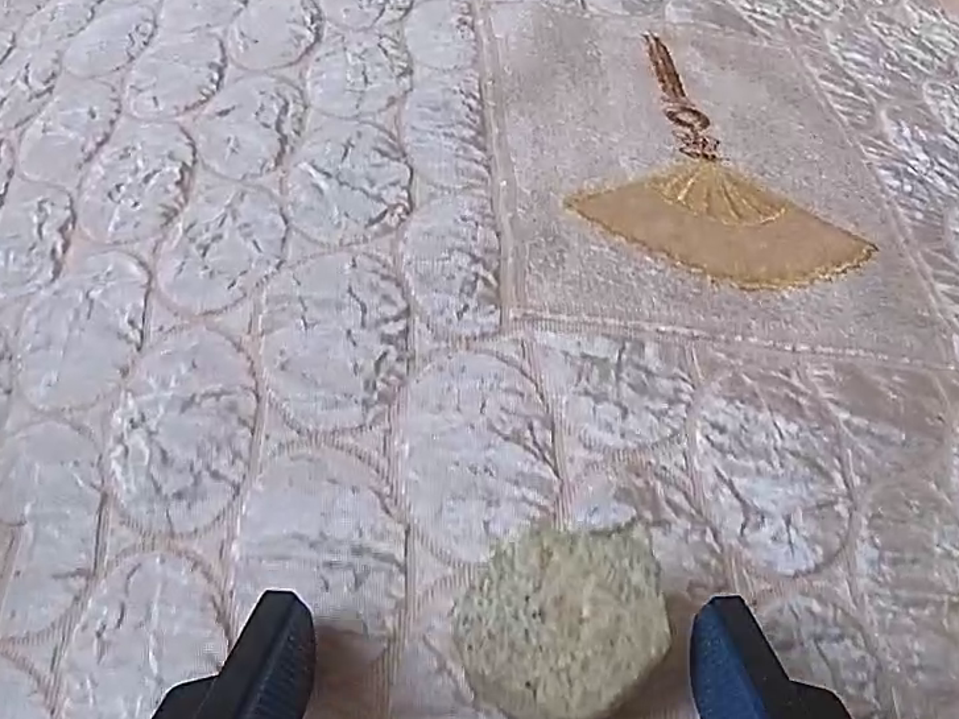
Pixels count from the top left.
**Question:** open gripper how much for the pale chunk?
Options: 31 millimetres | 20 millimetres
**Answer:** 31 millimetres

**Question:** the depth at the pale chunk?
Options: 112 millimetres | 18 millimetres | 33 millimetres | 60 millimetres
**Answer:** 112 millimetres

